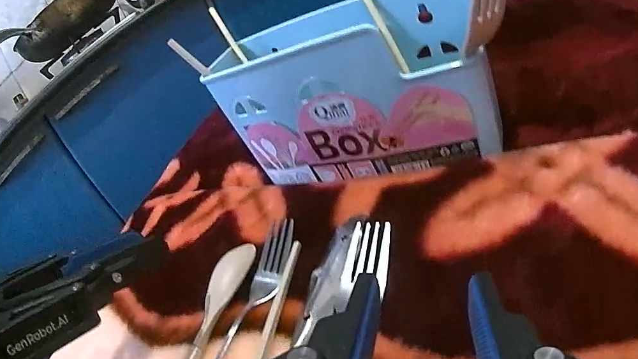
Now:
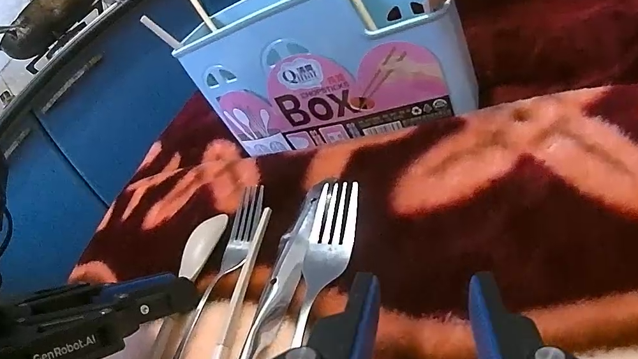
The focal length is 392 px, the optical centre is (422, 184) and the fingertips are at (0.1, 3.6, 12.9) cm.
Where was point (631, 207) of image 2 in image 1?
out of view
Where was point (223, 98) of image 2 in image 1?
[251, 128]
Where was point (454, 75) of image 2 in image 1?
[483, 119]
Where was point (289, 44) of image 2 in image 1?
[323, 81]
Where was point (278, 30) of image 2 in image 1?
[312, 68]
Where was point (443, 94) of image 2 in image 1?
[471, 137]
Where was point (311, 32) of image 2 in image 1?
[345, 71]
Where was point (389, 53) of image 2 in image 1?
[422, 97]
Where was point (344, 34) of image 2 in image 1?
[379, 75]
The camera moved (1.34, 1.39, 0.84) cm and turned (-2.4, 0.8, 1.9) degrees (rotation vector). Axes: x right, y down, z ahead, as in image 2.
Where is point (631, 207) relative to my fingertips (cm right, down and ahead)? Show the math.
In image 1: out of view, so can't triangulate
Estimated depth ≈ 14.8 cm
Right of the camera ≈ 8.8 cm
Down from the camera ≈ 0.9 cm
Offset = (right, down, depth) − fingertips = (8.8, 0.9, 14.8) − (0.1, 3.6, 12.9) = (8.7, -2.7, 1.9) cm
Between the fingers? no
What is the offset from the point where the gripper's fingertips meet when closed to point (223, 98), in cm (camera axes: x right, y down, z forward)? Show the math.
In image 1: (251, 128)
Lens distortion: too large to triangulate
Estimated depth ≈ 24.5 cm
Right of the camera ≈ -13.9 cm
Down from the camera ≈ -6.0 cm
Offset = (right, down, depth) − fingertips = (-13.9, -6.0, 24.5) − (0.1, 3.6, 12.9) = (-14.0, -9.6, 11.6) cm
Between the fingers? no
